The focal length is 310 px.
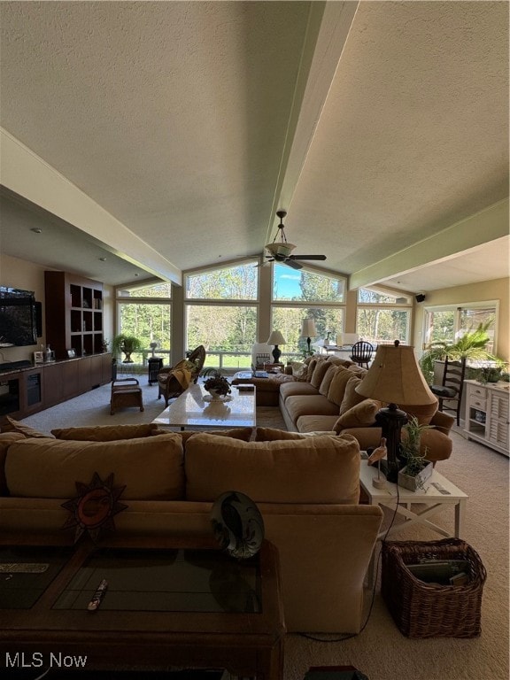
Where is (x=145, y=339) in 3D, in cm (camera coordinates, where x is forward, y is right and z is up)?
(850, -298, 1)

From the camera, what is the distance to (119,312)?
851cm

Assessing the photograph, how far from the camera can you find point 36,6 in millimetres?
1403

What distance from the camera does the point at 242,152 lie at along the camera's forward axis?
10.2 ft

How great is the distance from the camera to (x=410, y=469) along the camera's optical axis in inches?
72.2

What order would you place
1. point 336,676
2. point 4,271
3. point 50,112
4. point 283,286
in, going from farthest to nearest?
1. point 283,286
2. point 4,271
3. point 50,112
4. point 336,676

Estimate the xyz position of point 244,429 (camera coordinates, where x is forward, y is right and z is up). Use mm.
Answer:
(1691, -55, -487)

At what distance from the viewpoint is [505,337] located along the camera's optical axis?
4.86 m

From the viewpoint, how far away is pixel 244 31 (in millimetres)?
1722

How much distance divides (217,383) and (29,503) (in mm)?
2616

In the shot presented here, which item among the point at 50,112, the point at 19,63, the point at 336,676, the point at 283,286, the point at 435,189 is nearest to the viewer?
the point at 336,676

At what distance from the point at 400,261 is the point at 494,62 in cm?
378

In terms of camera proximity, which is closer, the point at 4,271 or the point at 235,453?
the point at 235,453

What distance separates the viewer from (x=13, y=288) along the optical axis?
4883mm

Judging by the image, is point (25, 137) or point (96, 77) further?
point (25, 137)

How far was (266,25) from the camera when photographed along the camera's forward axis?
5.59 feet

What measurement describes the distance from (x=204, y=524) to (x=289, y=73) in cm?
270

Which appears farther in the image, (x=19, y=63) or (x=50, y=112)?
(x=50, y=112)

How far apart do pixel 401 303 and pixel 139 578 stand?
8518 millimetres

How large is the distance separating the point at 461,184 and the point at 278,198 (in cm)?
206

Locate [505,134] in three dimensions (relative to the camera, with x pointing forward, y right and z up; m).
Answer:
(2.29, 1.84, 1.51)

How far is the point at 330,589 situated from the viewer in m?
1.41

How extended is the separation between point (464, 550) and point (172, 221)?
4.64m
